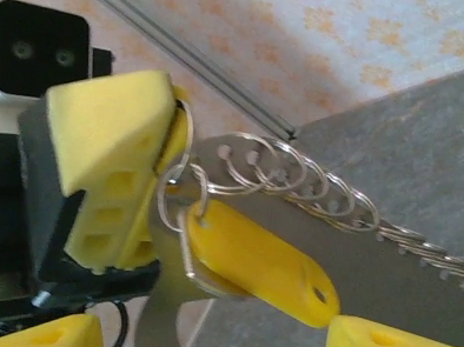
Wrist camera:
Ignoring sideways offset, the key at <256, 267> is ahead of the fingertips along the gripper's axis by 3.1 centimeters.
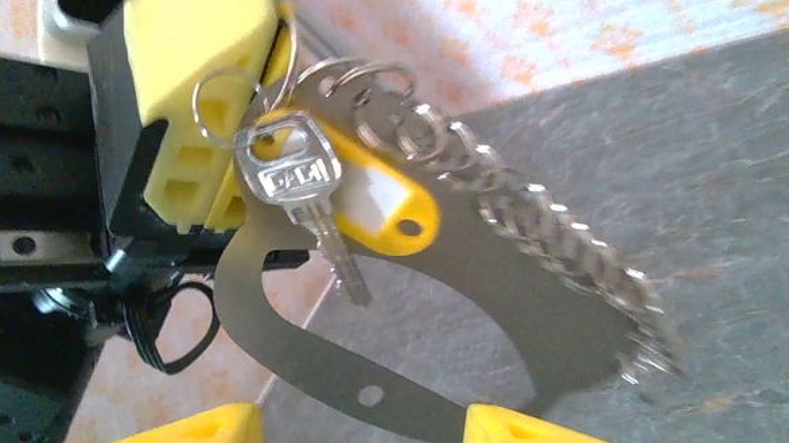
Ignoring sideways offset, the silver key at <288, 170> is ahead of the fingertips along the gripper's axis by 5.1 centimeters.
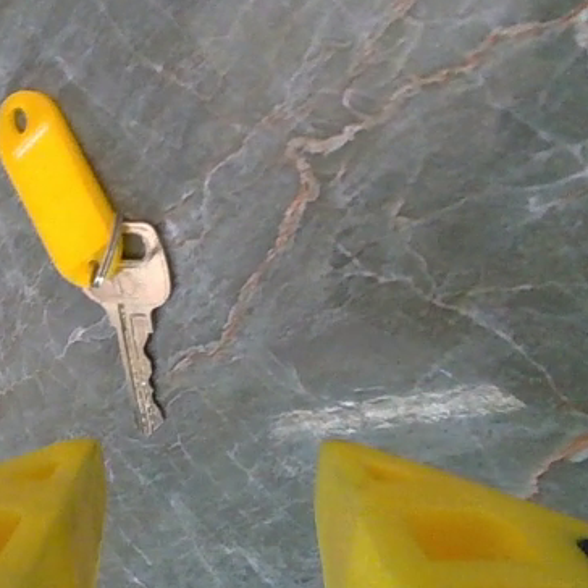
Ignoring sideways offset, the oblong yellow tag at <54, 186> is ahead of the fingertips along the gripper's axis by 6.3 centimeters.
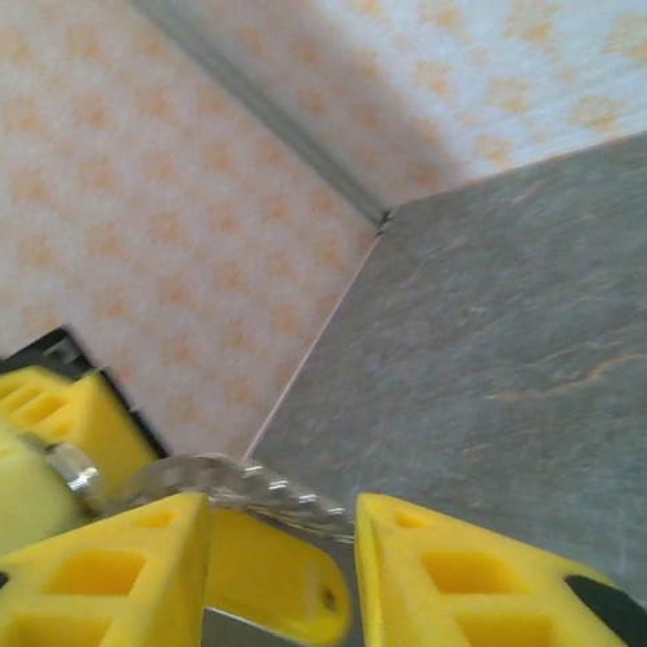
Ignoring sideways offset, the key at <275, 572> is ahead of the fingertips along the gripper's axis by 1.7 centimeters.
